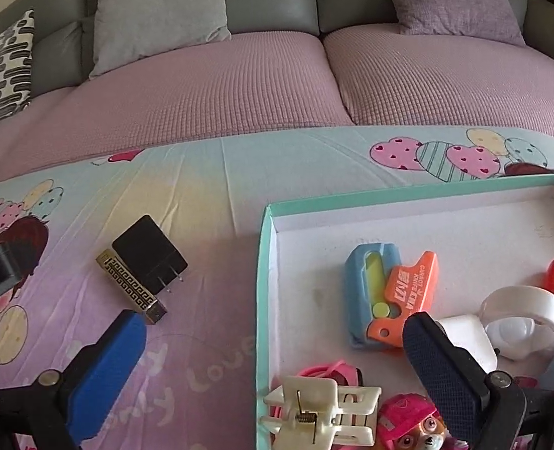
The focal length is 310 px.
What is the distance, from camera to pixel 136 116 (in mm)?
450

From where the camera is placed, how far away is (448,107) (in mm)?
370

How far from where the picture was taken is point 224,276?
228mm

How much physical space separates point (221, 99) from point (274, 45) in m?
0.279

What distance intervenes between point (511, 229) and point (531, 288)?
0.097m

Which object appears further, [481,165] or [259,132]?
[259,132]

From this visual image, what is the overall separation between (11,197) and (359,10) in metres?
0.907

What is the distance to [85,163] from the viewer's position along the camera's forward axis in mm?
376

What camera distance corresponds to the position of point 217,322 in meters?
0.204

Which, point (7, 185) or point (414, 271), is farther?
point (7, 185)

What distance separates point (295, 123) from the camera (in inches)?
15.40

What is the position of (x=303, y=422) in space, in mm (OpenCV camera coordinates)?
(11, 78, 105)

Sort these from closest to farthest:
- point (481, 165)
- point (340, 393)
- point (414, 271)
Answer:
point (340, 393) → point (414, 271) → point (481, 165)

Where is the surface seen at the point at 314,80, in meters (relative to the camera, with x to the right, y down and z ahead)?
(0.063, -0.237, 0.468)

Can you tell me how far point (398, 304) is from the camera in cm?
16.8

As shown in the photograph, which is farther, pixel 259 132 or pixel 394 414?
pixel 259 132

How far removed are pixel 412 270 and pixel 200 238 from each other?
16.7 centimetres

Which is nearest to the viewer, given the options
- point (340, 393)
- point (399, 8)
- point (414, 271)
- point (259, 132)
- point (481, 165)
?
point (340, 393)

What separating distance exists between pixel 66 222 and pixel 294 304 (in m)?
0.270

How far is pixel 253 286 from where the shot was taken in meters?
0.219

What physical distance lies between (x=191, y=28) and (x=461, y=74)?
61.1 centimetres

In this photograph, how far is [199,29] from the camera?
2.079 ft

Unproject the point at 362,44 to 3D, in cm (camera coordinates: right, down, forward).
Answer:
(18.8, -39.3, 57.5)
